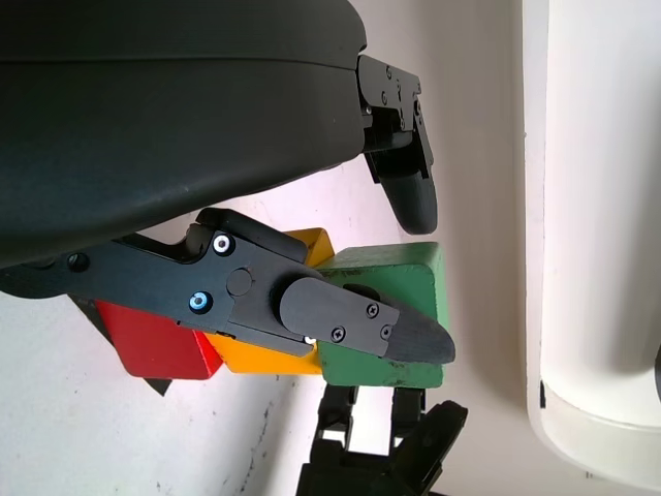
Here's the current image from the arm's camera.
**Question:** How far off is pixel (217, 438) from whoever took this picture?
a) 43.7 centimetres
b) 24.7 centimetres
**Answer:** b) 24.7 centimetres

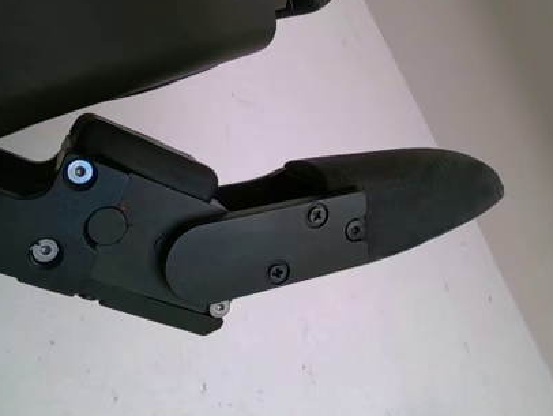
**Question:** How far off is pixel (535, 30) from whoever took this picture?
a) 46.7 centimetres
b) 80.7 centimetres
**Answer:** a) 46.7 centimetres

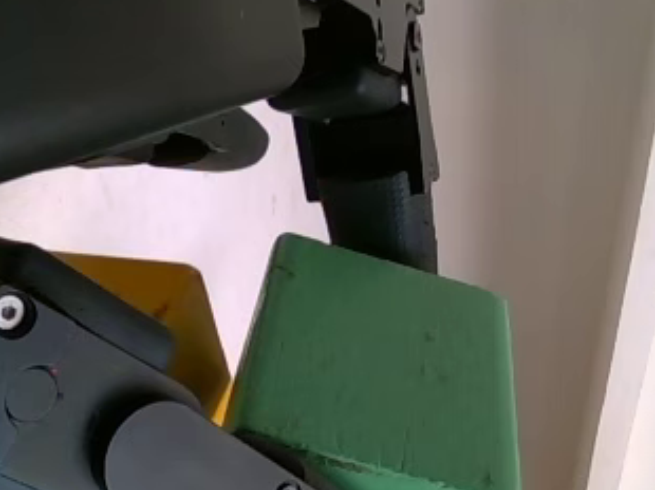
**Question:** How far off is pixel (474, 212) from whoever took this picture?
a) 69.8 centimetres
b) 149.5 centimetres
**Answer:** a) 69.8 centimetres

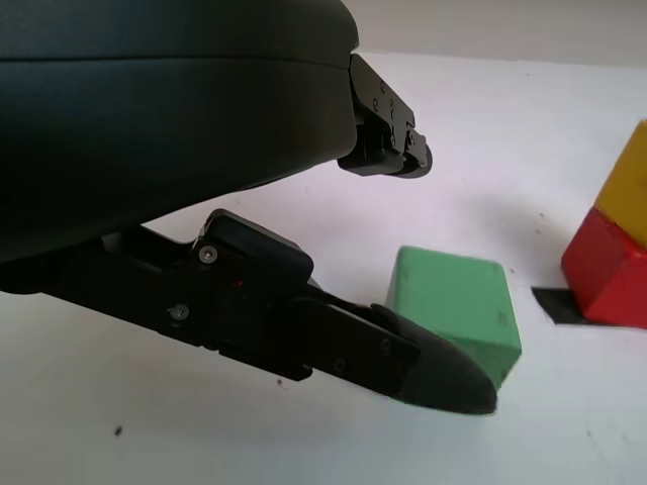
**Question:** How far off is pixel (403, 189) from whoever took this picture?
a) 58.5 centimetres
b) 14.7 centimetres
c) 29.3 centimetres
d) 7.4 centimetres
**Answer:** c) 29.3 centimetres

